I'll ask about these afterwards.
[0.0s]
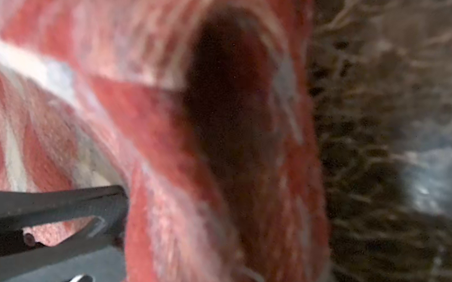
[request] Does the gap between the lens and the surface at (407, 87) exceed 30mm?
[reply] yes
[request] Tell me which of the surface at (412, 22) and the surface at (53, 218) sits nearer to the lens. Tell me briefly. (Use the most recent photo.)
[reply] The surface at (412, 22) is closer to the camera.
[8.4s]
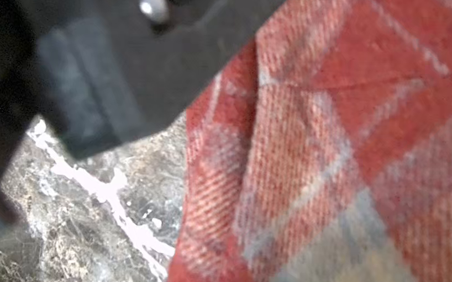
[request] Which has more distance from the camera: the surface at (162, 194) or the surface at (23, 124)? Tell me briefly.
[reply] It's the surface at (162, 194).
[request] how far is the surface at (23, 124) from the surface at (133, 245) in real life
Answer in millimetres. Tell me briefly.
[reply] They're about 156mm apart.
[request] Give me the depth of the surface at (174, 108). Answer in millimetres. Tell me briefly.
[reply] Approximately 63mm.
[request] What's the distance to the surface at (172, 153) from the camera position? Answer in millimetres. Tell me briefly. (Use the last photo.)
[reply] Depth: 180mm.
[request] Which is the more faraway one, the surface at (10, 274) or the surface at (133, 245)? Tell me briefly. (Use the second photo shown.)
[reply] That would be the surface at (10, 274).
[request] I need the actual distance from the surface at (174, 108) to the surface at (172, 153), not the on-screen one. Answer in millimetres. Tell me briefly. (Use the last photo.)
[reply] My estimate is 119mm.
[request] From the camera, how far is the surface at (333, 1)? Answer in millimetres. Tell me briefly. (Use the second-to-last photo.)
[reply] Approximately 67mm.
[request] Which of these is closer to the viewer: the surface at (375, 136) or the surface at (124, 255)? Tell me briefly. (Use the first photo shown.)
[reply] Should be the surface at (375, 136).
